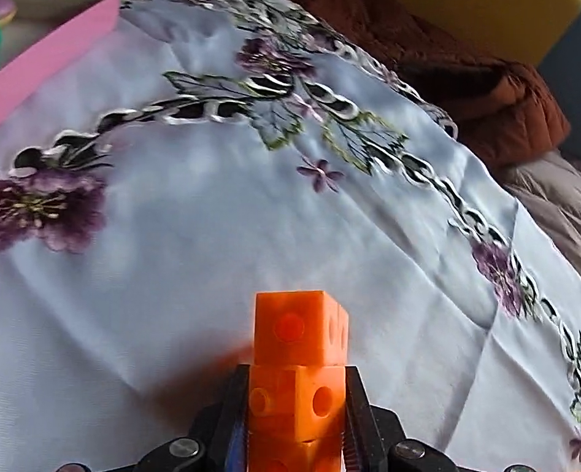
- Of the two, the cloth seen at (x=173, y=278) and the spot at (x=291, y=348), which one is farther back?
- The cloth seen at (x=173, y=278).
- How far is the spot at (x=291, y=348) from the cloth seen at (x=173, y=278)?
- Around 6.1 centimeters.
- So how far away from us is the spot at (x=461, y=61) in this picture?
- Around 53.7 centimeters.
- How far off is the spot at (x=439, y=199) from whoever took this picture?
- Around 25.5 centimeters.
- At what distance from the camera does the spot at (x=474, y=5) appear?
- Around 64.4 centimeters.
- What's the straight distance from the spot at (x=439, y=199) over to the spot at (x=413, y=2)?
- Around 68.4 centimeters.
